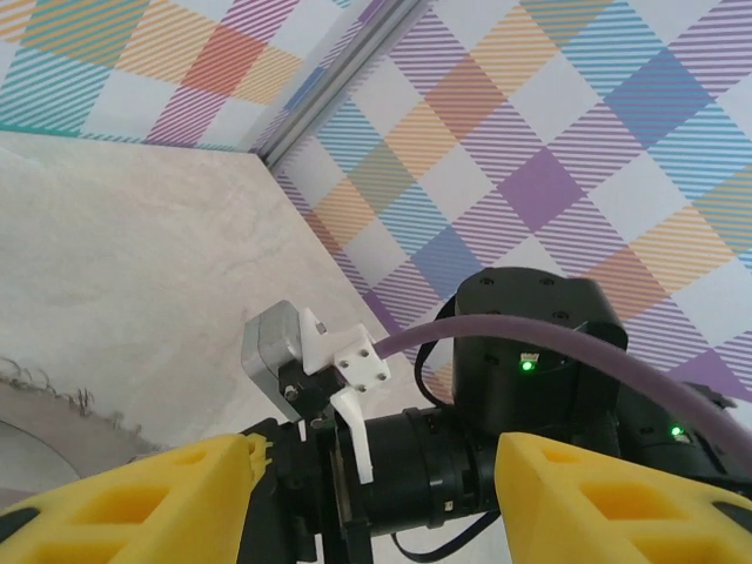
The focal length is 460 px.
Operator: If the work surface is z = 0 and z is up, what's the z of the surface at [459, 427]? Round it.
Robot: 23cm.
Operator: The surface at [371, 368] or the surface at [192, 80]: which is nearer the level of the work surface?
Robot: The surface at [192, 80].
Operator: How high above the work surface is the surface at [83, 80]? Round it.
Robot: 6cm.
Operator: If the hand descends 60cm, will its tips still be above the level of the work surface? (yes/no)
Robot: No.
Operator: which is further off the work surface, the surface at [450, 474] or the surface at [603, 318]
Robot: The surface at [603, 318].
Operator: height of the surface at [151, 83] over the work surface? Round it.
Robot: 7cm.
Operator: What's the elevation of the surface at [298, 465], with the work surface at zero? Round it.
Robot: 17cm.
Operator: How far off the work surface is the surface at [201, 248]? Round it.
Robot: 0cm.
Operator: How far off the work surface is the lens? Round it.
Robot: 34cm.
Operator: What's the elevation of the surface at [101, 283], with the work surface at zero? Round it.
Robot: 0cm.
